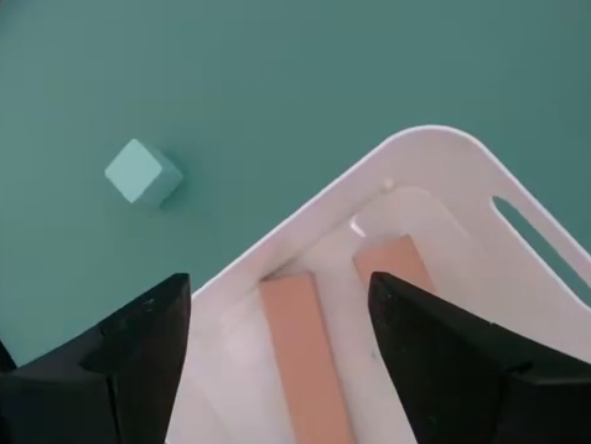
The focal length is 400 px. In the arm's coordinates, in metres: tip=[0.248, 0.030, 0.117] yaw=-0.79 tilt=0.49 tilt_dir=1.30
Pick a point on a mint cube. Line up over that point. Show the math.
Mint cube: pixel (143, 174)
Where the gripper would land: (319, 274)
Error right in the picture ≈ -0.100 m
Error up in the picture ≈ 0.060 m
Picture right, in the arm's axes = (cos(yaw), sin(yaw)) = (cos(-0.79), sin(-0.79)) = (0.704, -0.710)
Picture up, in the arm's axes = (-sin(yaw), cos(yaw)) = (0.710, 0.704)
Move = error right · picture right + error up · picture up = -0.100 · (0.704, -0.710) + 0.060 · (0.710, 0.704) = (-0.028, 0.113) m
Target = tip + move = (0.248, 0.030) + (-0.028, 0.113) = (0.220, 0.143) m
Length of the move = √((-0.028)² + 0.113²) = 0.116 m
Already lined up (within 0.02 m)? 0.116 ≥ 0.02, so no
